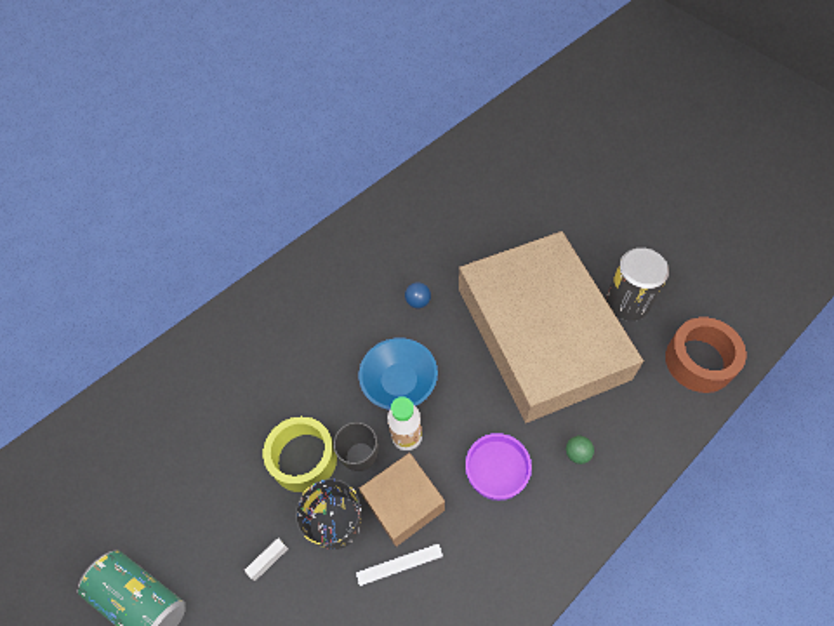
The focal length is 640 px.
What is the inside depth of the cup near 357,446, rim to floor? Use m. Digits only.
0.062

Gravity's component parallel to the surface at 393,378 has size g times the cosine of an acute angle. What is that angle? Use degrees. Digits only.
89

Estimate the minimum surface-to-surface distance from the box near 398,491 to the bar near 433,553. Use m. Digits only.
0.015

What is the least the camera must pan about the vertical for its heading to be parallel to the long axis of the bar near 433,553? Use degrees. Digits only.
77

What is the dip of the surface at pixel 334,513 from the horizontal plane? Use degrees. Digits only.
0

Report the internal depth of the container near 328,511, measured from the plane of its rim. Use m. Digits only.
0.067

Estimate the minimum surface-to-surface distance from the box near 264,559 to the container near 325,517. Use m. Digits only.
0.032

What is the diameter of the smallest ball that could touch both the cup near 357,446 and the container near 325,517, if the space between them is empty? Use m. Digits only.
0.025

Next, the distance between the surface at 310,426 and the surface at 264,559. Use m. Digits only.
0.184

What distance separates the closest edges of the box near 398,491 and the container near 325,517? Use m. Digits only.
0.008

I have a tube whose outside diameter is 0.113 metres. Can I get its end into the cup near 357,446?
No.

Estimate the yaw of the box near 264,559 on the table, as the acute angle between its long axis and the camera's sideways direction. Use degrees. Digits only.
44

